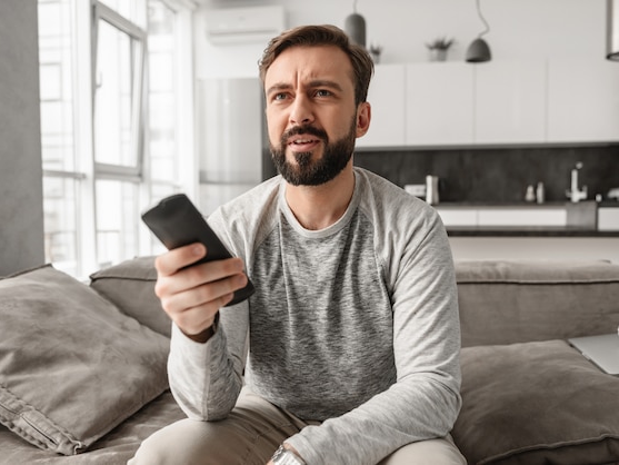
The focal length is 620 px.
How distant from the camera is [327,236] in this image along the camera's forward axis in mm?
1374

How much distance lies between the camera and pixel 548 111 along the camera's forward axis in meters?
5.71

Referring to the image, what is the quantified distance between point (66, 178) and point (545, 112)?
421 cm

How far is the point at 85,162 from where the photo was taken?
13.4 feet

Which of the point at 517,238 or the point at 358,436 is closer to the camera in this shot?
the point at 358,436

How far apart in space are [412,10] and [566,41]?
1486 mm

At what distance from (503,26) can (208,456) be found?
5770 mm

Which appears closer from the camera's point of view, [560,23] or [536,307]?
[536,307]

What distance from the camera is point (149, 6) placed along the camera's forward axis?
5.40 meters

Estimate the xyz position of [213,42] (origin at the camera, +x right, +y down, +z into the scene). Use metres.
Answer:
(-0.95, -1.88, 6.14)

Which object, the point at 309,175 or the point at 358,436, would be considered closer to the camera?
the point at 358,436

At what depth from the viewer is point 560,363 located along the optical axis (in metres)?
1.66

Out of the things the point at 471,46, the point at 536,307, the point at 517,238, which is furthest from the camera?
the point at 471,46

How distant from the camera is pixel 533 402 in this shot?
1.49 metres

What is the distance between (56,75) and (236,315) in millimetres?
3063

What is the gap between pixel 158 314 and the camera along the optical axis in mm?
2095

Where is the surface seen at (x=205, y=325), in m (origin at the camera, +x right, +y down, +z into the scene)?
(-0.18, 0.16, 1.08)

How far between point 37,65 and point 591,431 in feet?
7.80

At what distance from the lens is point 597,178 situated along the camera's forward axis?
19.8ft

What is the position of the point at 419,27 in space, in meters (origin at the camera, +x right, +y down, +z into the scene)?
(1.08, -2.02, 6.08)

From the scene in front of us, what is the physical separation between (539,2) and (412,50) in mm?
1253

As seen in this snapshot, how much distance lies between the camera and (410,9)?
607 centimetres

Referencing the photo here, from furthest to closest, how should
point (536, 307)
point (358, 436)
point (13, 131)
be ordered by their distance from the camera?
point (13, 131) > point (536, 307) > point (358, 436)
